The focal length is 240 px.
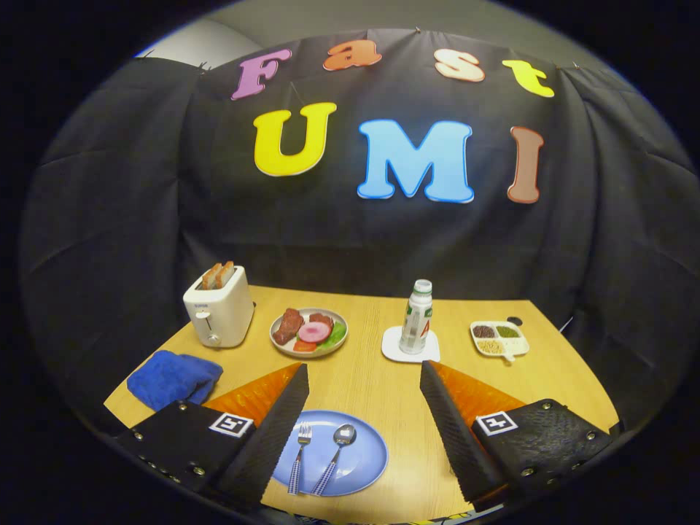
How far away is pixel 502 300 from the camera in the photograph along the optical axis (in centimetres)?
61.7

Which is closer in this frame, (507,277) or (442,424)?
(442,424)

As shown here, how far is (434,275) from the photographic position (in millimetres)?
626

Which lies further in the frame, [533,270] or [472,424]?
[533,270]

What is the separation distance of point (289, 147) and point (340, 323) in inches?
21.27

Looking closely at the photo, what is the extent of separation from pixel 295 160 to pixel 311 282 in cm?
40.2

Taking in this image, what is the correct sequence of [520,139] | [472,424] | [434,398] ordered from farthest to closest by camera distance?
[520,139] → [434,398] → [472,424]

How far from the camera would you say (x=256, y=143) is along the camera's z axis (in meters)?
0.579

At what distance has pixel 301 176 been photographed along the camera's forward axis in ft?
1.954

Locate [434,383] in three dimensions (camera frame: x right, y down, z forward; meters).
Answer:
(0.043, 0.072, 0.104)

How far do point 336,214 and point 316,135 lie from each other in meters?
0.259

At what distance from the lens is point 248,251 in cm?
69.3

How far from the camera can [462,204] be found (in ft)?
1.811

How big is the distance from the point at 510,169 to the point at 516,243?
0.240 meters

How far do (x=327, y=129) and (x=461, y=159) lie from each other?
0.361 m

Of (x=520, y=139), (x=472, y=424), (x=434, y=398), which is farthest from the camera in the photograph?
(x=520, y=139)

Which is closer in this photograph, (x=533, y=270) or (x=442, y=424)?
(x=442, y=424)

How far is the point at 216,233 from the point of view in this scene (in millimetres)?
691

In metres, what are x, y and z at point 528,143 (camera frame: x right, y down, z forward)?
(0.488, -0.398, 0.448)

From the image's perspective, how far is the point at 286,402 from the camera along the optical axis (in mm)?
92

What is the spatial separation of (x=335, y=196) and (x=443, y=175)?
0.285m

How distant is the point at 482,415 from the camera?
0.208 feet

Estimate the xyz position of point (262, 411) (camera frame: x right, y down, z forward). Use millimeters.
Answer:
(-38, 70, 76)
